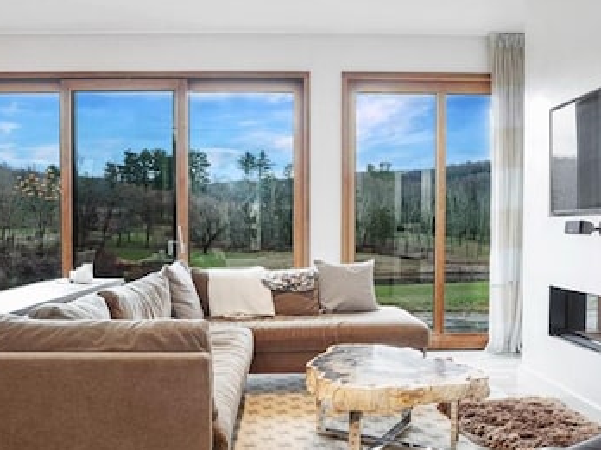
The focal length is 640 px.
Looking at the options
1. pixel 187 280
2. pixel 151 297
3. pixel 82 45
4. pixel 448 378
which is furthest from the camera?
pixel 82 45

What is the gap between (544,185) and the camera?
432 cm

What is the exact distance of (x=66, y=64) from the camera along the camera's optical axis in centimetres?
573

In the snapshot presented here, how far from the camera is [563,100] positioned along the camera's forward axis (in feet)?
13.3

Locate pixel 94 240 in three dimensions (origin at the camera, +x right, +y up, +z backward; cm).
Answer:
(-190, -15, -583)

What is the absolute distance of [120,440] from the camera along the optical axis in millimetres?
1954

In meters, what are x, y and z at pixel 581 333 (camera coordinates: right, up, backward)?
(1.76, -0.68, -4.02)

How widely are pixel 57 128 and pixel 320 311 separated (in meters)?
2.99

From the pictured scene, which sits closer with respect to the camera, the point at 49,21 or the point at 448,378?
the point at 448,378

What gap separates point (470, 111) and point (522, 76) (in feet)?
1.73

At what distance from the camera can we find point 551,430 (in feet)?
11.2

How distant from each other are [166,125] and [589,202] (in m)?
3.67

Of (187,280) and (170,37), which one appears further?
(170,37)

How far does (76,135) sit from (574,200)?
4.24 m

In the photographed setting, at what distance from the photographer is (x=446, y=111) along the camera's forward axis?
5990 millimetres

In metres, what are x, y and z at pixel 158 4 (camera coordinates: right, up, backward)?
(-1.11, 1.72, -5.02)

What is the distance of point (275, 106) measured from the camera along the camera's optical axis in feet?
19.3

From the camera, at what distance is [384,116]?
19.5 feet

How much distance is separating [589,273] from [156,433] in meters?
2.75

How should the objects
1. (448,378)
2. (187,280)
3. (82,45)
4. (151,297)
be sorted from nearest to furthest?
(448,378), (151,297), (187,280), (82,45)

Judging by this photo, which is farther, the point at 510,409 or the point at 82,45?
the point at 82,45

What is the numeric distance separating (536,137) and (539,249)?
0.78 m

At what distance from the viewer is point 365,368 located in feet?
10.5
